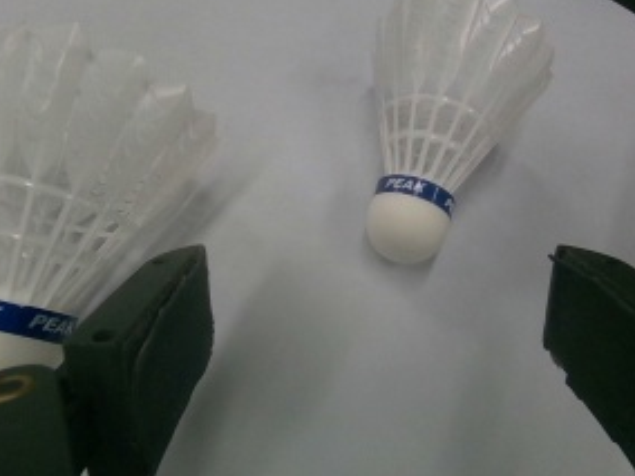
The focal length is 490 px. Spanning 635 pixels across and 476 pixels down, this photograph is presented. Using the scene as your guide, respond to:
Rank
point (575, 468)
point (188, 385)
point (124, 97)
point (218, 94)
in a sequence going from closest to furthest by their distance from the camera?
point (188, 385) → point (124, 97) → point (575, 468) → point (218, 94)

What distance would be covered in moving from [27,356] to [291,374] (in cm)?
6.5

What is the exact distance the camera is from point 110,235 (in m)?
0.115

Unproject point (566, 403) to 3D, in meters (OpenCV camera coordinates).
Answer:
(0.080, 0.053, 0.151)

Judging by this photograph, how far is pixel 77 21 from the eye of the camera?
0.178 m

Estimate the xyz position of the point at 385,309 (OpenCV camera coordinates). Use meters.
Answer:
(0.022, 0.023, 0.152)

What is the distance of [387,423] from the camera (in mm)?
136

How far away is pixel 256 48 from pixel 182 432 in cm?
14.4

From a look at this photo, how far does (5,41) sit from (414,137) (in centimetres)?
10.7

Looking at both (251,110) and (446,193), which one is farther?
(251,110)

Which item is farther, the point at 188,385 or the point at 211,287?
the point at 211,287

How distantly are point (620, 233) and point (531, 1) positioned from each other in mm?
143

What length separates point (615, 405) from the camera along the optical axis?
0.248 feet

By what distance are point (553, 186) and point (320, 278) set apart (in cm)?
11.1

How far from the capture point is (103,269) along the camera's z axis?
118 mm

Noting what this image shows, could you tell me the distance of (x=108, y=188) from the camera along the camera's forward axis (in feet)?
0.365

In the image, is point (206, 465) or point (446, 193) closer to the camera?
point (206, 465)

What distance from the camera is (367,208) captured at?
0.169m

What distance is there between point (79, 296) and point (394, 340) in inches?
3.47

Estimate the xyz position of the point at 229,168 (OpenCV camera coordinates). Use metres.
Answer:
(-0.030, -0.023, 0.163)

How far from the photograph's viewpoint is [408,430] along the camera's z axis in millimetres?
136

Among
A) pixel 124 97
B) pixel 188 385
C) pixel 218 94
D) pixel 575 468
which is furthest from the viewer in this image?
pixel 218 94

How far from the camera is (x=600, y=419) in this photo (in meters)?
0.080
